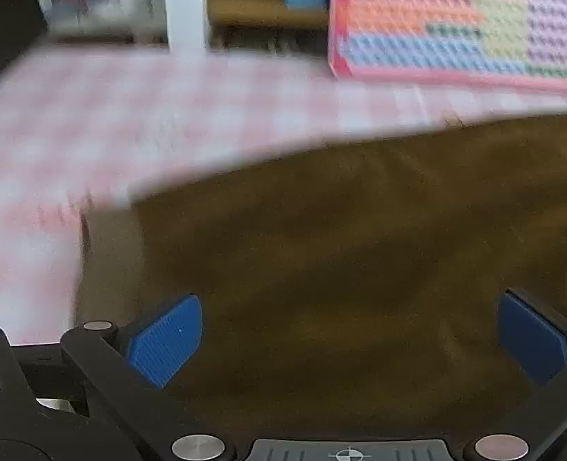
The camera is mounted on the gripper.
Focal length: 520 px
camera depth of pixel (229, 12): 50 cm
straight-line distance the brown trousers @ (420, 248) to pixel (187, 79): 29 cm
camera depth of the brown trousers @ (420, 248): 27 cm
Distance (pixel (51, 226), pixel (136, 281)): 11 cm
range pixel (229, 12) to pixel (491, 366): 43 cm
